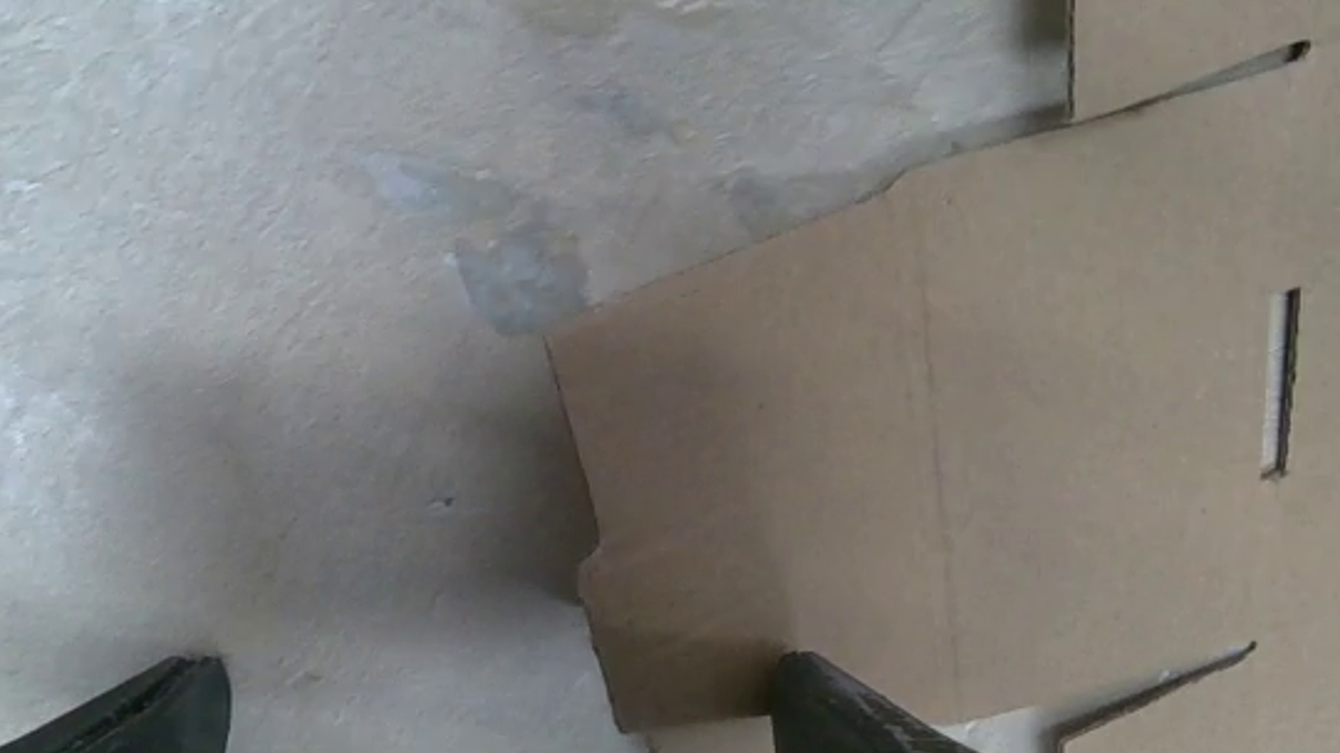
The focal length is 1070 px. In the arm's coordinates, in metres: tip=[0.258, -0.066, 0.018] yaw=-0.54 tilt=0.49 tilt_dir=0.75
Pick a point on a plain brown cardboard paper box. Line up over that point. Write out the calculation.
Plain brown cardboard paper box: at (925, 432)
Where the gripper would land: (489, 649)
Error right in the image: about 0.061 m
Error up in the image: about 0.032 m
Image right, in the arm's axes = (cos(yaw), sin(yaw)) = (cos(-0.54), sin(-0.54)) = (0.858, -0.514)
Image up, in the arm's axes = (-sin(yaw), cos(yaw)) = (0.514, 0.858)
Move = error right * image right + error up * image up = 0.061 * (0.858, -0.514) + 0.032 * (0.514, 0.858) = (0.069, -0.004) m
Target = tip + move = (0.258, -0.066) + (0.069, -0.004) = (0.327, -0.070) m
Length of the move = sqrt(0.069^2 + (-0.004)^2) = 0.069 m
Lined up already (within 0.02 m)? 0.069 >= 0.02, so no
